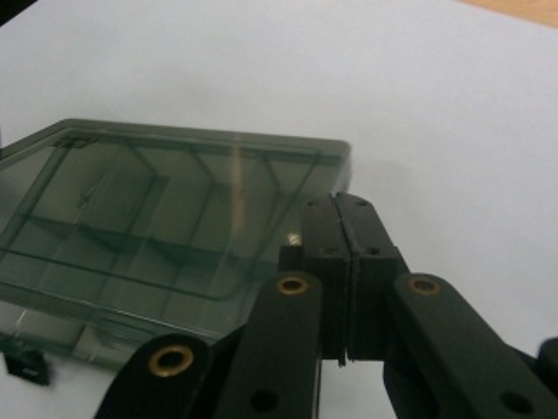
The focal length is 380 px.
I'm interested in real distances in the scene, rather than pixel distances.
distance between pixel column 440, row 234 and pixel column 44, row 21: 18.3 in
pixel column 16, row 377 distance from viewpoint: 9.1 in
pixel column 276, row 103 z-depth: 11.5 in
